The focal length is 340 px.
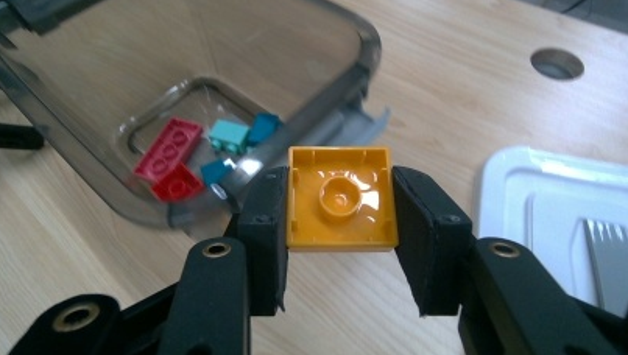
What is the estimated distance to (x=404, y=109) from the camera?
0.324 m

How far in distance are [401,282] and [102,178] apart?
19.6cm

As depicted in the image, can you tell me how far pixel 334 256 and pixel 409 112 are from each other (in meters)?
0.157

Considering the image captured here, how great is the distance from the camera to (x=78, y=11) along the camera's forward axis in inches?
10.16

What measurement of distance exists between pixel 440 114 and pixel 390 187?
0.817 ft

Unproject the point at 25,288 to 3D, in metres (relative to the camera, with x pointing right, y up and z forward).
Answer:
(-0.217, -0.084, 0.253)

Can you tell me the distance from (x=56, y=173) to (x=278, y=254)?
325 millimetres

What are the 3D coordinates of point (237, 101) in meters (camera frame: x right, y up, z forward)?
(-0.076, 0.076, 0.337)

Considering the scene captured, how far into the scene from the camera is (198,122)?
327mm

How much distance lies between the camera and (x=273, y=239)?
7.3cm

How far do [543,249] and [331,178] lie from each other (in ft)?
0.718

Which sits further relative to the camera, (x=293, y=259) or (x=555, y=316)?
(x=293, y=259)

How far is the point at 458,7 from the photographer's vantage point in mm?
402

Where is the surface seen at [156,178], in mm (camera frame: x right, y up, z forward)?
(-130, -1, 278)

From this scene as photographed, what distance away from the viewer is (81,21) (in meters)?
0.264

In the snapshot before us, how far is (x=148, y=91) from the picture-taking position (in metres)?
0.353

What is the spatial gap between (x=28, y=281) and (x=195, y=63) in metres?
0.243

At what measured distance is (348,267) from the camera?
0.816 ft

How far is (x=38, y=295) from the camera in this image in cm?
25.0

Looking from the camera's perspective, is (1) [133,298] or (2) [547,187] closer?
(1) [133,298]

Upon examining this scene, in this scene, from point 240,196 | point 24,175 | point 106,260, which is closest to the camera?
point 240,196

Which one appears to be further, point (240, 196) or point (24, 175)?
point (24, 175)

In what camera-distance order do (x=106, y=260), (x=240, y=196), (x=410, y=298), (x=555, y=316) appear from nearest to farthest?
(x=555, y=316) → (x=240, y=196) → (x=410, y=298) → (x=106, y=260)
